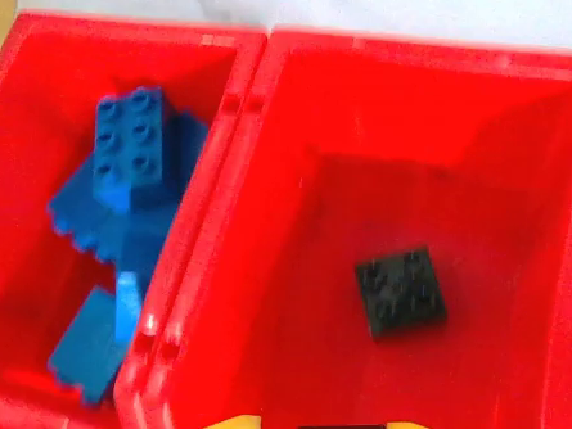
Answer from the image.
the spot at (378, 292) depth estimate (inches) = 8
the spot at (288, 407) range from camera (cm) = 21
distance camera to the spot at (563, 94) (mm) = 162
